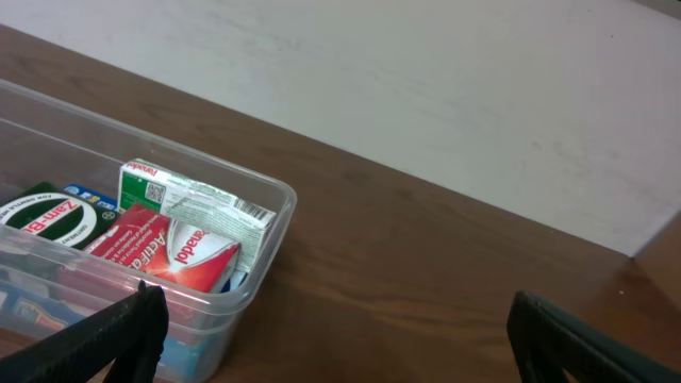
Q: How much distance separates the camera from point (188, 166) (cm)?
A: 27.4
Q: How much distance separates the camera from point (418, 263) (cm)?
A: 41.7
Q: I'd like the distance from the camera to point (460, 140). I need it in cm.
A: 59.6
